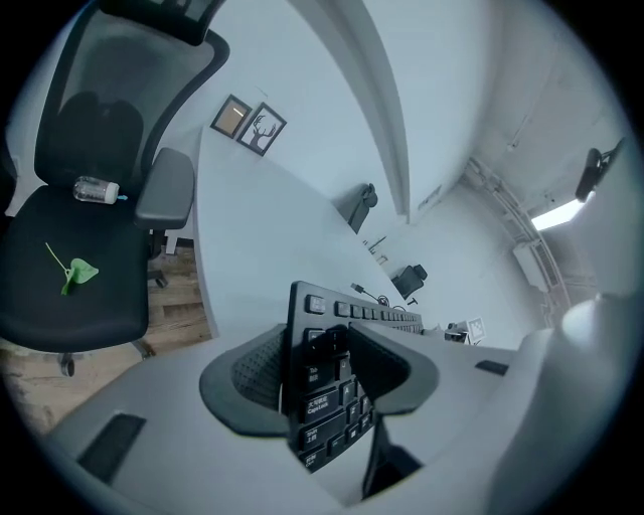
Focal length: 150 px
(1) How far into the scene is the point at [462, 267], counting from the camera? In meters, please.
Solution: 2.318 m
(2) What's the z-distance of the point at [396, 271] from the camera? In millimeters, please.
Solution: 2952 mm
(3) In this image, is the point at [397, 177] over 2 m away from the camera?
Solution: no
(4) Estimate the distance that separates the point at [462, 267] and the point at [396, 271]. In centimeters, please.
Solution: 133.5 cm
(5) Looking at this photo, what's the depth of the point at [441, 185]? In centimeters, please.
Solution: 154.2 cm
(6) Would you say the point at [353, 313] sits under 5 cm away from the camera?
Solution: no
